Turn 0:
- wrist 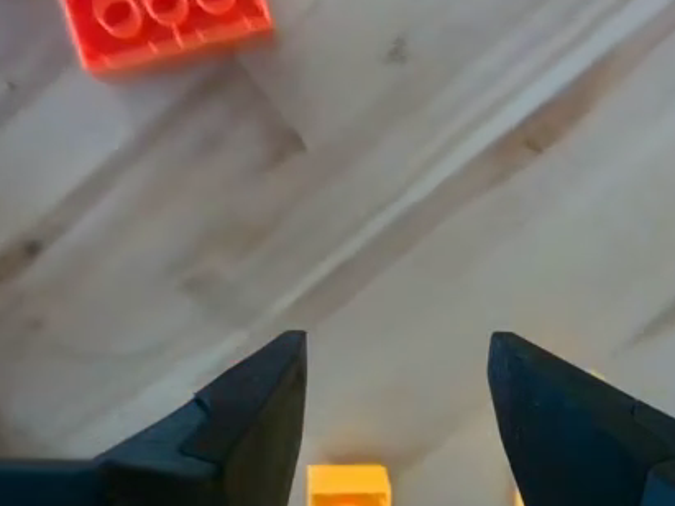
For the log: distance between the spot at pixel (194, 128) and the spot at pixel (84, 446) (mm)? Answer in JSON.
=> {"estimate_mm": 137}
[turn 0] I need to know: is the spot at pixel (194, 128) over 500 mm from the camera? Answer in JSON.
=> {"estimate": false}
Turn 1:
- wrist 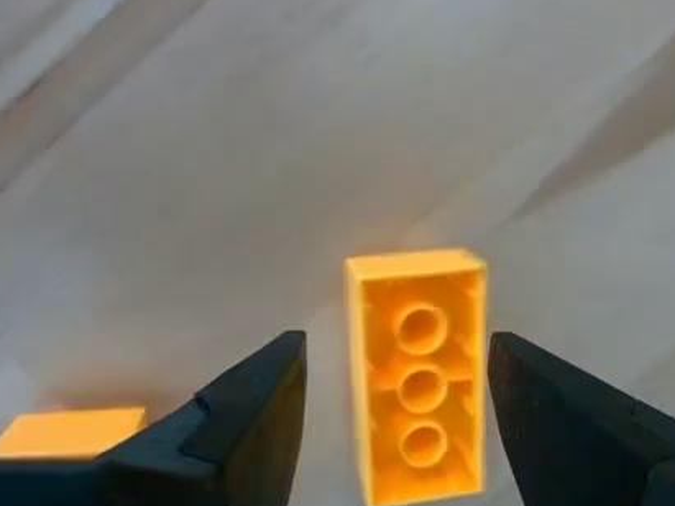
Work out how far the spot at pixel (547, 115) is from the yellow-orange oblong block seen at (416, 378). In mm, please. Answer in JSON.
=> {"estimate_mm": 79}
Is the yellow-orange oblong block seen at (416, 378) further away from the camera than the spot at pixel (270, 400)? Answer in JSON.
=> {"estimate": true}
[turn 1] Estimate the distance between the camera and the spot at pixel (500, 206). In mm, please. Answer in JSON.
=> {"estimate_mm": 147}
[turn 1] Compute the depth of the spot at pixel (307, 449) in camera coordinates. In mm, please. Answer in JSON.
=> {"estimate_mm": 157}
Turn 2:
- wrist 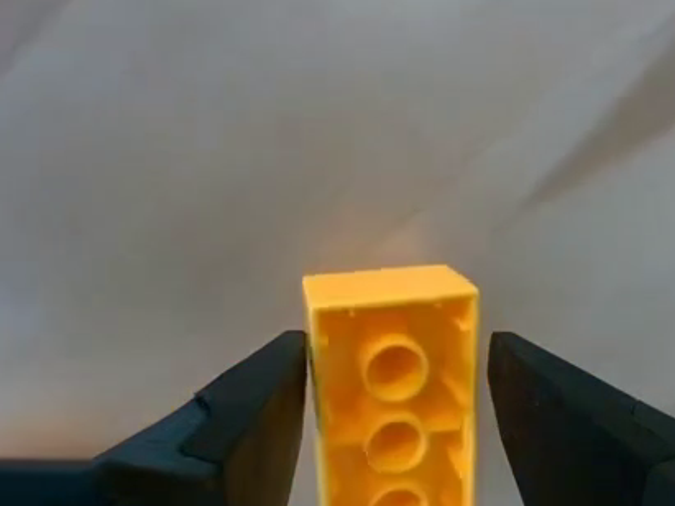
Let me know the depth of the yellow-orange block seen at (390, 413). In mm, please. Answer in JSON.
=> {"estimate_mm": 100}
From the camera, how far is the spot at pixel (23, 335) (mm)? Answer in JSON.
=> {"estimate_mm": 114}
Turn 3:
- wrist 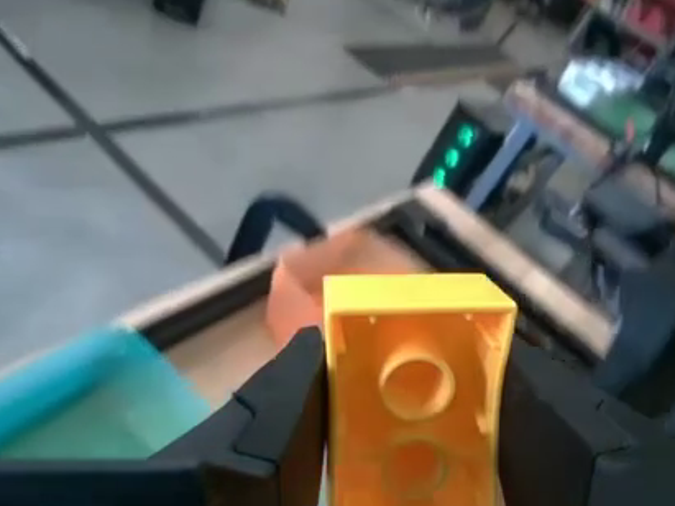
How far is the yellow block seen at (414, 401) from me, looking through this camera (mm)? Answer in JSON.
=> {"estimate_mm": 93}
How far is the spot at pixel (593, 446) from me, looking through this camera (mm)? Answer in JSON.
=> {"estimate_mm": 61}
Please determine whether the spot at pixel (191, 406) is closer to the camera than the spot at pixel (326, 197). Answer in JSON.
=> {"estimate": true}
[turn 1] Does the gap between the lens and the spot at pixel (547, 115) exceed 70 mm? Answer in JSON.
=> {"estimate": true}
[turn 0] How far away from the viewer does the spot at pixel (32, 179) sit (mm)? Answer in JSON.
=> {"estimate_mm": 205}
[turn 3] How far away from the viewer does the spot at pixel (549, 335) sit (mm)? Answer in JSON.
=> {"estimate_mm": 603}
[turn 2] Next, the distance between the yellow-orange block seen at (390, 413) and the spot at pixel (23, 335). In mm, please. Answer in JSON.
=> {"estimate_mm": 78}
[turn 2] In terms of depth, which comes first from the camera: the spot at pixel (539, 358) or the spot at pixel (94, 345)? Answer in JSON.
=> {"estimate": "spot at pixel (539, 358)"}
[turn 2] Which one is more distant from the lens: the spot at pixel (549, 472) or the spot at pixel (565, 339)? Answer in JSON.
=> {"estimate": "spot at pixel (565, 339)"}
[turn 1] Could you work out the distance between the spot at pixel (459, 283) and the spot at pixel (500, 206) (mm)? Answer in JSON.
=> {"estimate_mm": 32}
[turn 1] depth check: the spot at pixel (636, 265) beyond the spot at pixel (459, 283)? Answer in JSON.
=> {"estimate": true}
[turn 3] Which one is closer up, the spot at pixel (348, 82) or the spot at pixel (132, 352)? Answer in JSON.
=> {"estimate": "spot at pixel (132, 352)"}
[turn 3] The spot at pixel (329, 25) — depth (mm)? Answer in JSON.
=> {"estimate_mm": 4088}
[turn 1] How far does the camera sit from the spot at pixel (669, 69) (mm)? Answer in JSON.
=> {"estimate_mm": 144}
